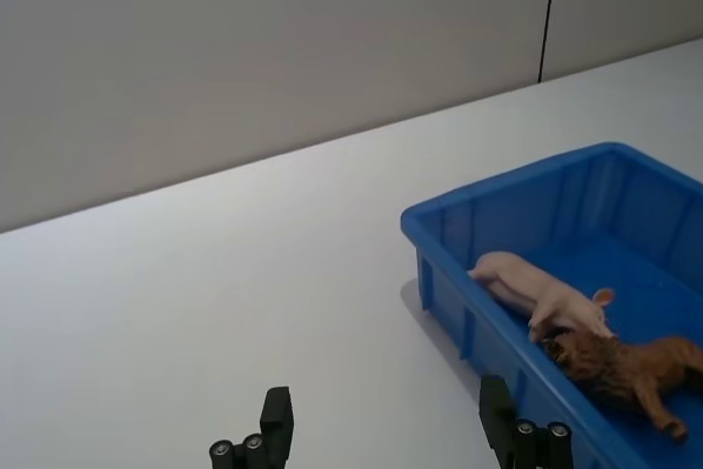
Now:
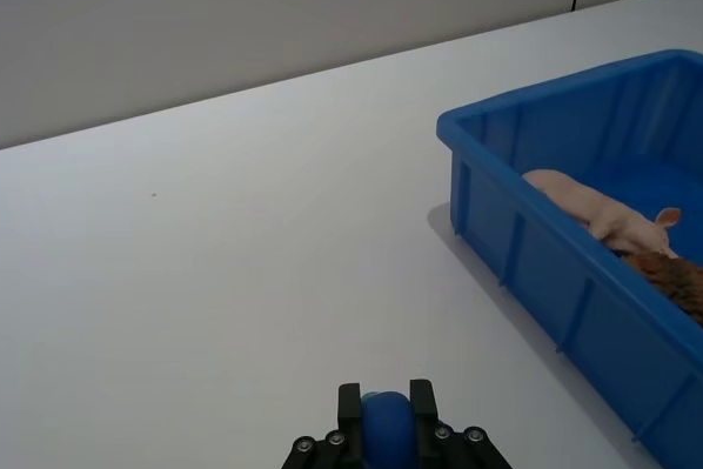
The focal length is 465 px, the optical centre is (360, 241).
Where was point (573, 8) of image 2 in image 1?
[539, 80]
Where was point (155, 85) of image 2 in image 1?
[155, 164]
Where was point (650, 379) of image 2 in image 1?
[575, 453]
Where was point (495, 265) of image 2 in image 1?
[457, 339]
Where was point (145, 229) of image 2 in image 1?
[145, 308]
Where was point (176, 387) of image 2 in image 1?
[173, 460]
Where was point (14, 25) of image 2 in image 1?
[31, 121]
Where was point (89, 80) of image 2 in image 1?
[96, 163]
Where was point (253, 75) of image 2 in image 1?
[245, 152]
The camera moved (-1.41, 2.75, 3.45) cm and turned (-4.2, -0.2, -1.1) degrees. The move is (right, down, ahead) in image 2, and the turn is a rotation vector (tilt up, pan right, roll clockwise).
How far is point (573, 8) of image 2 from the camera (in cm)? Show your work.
Same point in image 1: (539, 80)
Lens distortion: small
Corrected for the turn = (539, 80) rotated by (4.2, 0.2, 1.1) degrees = (550, 44)
Shift in y = 44 - 8 = 36 px
Pixels from centre = 44 - 241 = -197 px
Depth = (focal length × move down - pixels from centre × move ahead) / shift = (465 × 2.75 - (-197) × 3.45) / 36 = (1278.75 - (-679.65)) / 36 = 1958.4 / 36 = 54.4 cm
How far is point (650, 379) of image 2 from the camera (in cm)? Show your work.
Same point in image 1: (575, 453)
Lens distortion: small
Corrected for the turn = (575, 453) rotated by (4.2, 0.2, 1.1) degrees = (567, 417)
Shift in x = 567 - 650 = -83 px
Pixels from centre = 567 - 360 = 207 px
Depth = (focal length × move right - pixels from centre × move ahead) / shift = (465 × (-1.41) - 207 × 3.45) / (-83) = (-655.65 - 714.15) / (-83) = -1369.8 / (-83) = 16.5 cm
